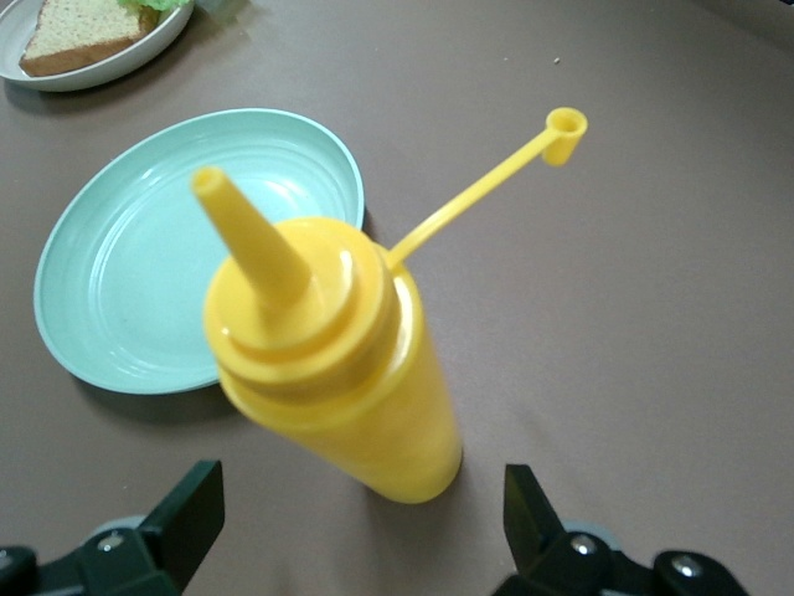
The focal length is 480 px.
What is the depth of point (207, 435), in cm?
24.2
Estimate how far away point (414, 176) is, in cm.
30.5
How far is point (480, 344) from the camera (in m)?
0.242
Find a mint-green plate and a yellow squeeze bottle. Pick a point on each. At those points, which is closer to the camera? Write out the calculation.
Mint-green plate: at (133, 253), depth ≈ 30.3 cm
Yellow squeeze bottle: at (315, 328), depth ≈ 8.5 cm
Comparison: 8.5 < 30.3
Answer: yellow squeeze bottle
